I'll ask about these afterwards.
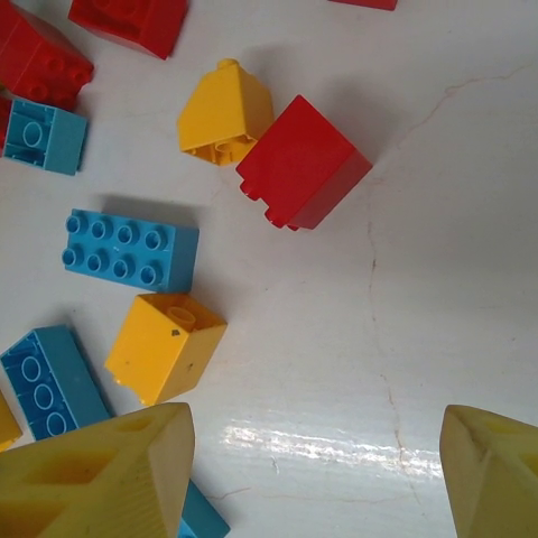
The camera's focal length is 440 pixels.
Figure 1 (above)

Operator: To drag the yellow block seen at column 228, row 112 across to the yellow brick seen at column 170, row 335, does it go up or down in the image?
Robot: down
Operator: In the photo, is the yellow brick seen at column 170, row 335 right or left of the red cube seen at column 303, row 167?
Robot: left
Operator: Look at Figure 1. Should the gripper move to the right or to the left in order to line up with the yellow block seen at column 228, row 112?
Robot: left
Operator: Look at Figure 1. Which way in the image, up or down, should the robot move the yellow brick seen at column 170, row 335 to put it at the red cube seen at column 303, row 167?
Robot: up
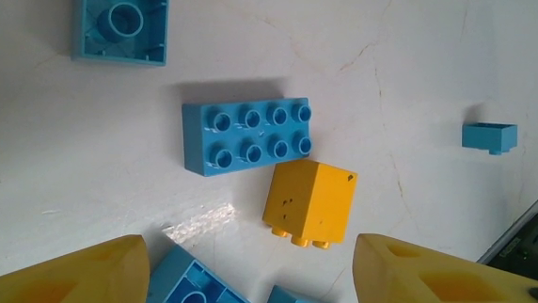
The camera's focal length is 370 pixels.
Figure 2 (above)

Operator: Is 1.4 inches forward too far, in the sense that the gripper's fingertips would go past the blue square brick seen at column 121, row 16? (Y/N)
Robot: N
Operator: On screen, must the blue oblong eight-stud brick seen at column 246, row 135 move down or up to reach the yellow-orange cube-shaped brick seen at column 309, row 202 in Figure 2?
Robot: down
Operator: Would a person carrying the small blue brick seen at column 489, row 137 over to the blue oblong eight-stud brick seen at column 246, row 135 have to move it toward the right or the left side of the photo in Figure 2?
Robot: left
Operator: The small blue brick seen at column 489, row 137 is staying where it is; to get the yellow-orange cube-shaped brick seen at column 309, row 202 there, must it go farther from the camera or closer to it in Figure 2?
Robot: farther
